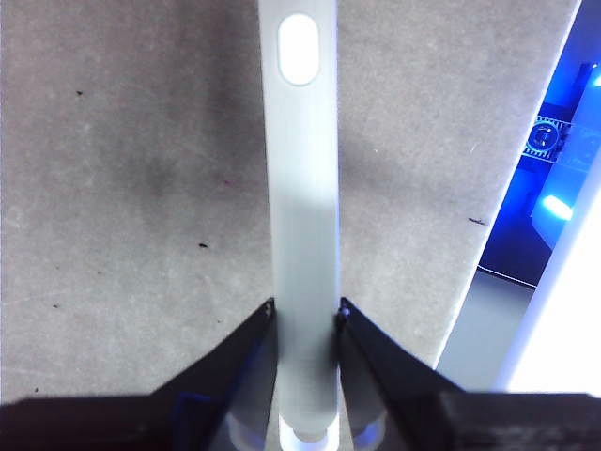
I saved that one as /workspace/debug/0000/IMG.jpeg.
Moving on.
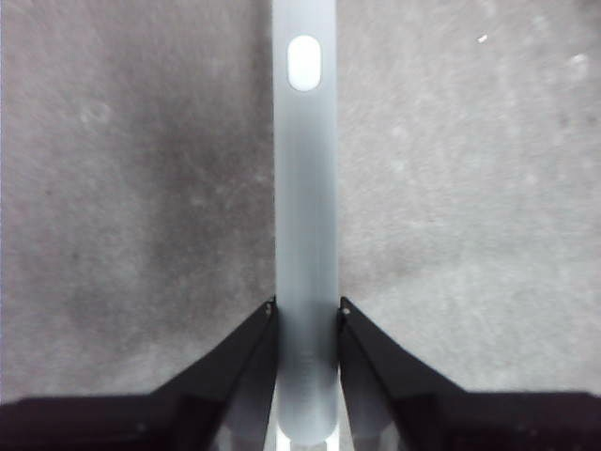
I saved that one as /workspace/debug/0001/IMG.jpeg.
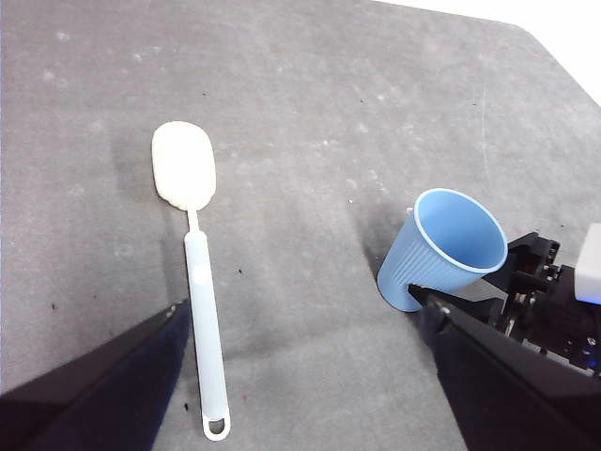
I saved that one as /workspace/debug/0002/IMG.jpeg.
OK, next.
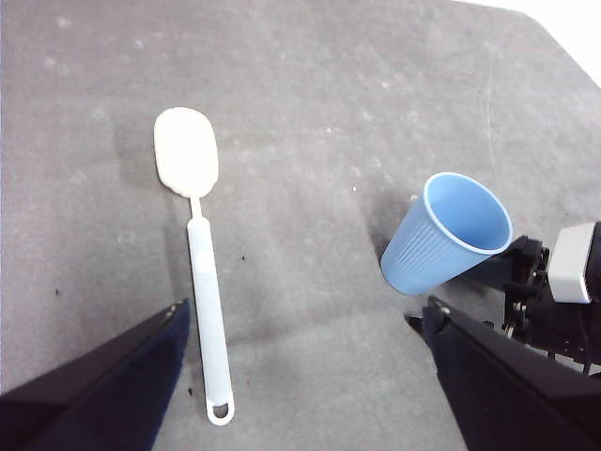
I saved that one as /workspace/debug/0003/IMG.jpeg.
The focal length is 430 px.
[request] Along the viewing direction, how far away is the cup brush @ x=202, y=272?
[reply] 34.8 centimeters.
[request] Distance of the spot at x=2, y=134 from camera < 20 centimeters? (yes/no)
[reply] No.
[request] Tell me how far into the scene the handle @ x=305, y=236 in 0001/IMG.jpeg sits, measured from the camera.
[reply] 11.4 centimeters.
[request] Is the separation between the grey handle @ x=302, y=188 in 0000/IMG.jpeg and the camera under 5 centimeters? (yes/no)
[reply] No.
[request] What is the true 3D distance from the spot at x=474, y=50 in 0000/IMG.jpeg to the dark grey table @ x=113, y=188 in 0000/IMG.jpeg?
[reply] 22.1 centimeters.
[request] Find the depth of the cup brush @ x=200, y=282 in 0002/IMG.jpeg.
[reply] 34.7 centimeters.
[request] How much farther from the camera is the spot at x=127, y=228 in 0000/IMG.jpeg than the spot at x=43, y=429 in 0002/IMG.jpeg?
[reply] 20.3 centimeters.
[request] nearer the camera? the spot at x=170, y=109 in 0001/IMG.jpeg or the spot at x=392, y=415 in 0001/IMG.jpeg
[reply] The spot at x=392, y=415 in 0001/IMG.jpeg.
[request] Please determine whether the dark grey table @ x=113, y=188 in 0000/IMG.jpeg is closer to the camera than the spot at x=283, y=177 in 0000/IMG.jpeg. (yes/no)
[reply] No.
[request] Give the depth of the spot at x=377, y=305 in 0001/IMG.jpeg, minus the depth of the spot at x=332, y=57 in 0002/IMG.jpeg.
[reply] -42.3 centimeters.
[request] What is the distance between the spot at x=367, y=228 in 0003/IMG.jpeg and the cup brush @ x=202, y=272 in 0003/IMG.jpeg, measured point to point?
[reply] 18.7 centimeters.
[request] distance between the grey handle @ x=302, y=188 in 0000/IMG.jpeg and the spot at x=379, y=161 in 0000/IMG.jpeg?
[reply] 12.9 centimeters.
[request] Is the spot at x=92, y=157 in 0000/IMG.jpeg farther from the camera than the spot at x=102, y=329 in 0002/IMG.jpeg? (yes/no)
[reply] No.
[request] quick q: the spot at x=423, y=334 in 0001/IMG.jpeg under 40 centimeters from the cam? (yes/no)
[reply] Yes.
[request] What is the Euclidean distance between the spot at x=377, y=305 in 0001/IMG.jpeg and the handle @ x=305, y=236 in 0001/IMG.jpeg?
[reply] 12.2 centimeters.
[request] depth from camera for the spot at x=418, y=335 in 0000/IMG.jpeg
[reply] 23.9 centimeters.
